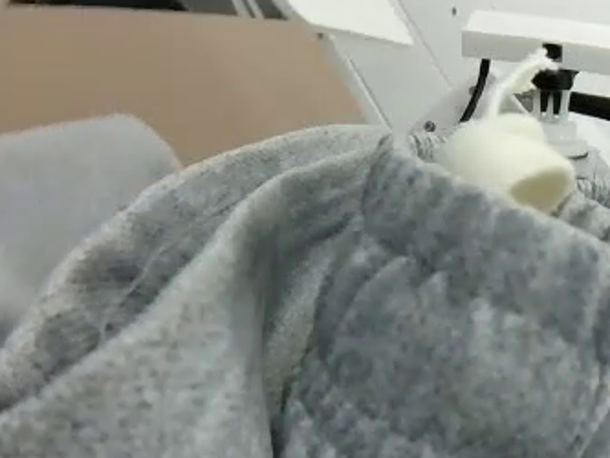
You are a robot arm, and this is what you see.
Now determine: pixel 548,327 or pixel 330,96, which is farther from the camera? pixel 330,96
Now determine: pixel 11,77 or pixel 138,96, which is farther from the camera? pixel 138,96
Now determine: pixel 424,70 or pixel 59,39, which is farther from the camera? pixel 424,70
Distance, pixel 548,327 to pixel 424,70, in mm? 1657 millimeters
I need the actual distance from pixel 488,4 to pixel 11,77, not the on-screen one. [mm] 1472 millimeters
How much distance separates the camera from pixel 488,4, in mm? 1555 millimeters
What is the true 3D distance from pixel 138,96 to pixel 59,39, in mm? 61 millimeters
